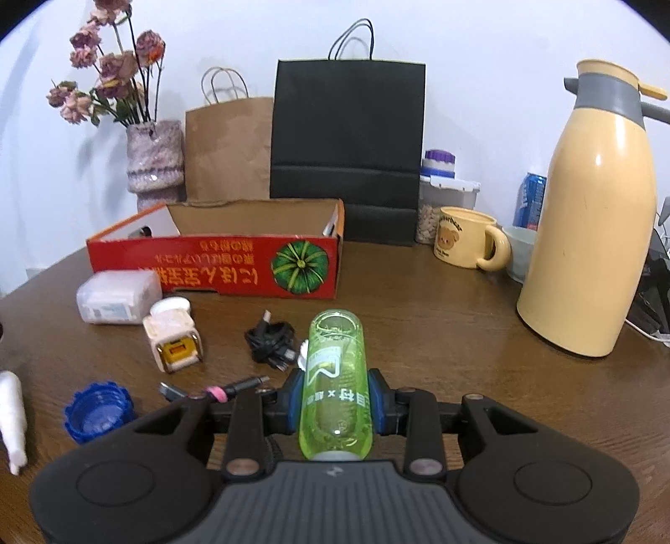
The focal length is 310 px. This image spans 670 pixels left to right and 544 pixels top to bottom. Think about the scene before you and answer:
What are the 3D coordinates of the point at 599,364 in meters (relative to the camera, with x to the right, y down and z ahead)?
(0.277, 0.065, 0.235)

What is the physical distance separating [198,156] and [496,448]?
2.203 ft

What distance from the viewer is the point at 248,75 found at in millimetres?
504

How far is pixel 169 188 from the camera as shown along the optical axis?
555mm

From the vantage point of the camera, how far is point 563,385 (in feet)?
0.703

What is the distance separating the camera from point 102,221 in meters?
0.691

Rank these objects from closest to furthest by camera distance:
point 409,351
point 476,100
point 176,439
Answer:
point 176,439 < point 409,351 < point 476,100

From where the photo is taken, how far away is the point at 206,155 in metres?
0.538

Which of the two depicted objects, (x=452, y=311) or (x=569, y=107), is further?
(x=569, y=107)

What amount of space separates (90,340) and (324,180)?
42.0 centimetres

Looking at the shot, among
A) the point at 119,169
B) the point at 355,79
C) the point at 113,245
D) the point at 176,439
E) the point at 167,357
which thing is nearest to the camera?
the point at 176,439

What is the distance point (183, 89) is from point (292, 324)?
63.2 centimetres

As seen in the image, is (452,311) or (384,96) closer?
(452,311)

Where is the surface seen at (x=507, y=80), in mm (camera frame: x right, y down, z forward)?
(355, -462, 447)

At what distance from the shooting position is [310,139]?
0.467 m

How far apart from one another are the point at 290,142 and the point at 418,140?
21.2 cm

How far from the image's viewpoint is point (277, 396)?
0.335ft

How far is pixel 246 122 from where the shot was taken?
1.648 feet

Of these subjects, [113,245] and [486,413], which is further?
[113,245]

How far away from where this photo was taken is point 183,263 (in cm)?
31.3

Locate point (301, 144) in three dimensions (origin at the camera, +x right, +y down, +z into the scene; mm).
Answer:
(-58, -265, 472)

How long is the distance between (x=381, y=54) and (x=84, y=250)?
721 mm

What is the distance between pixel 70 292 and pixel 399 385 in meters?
0.447
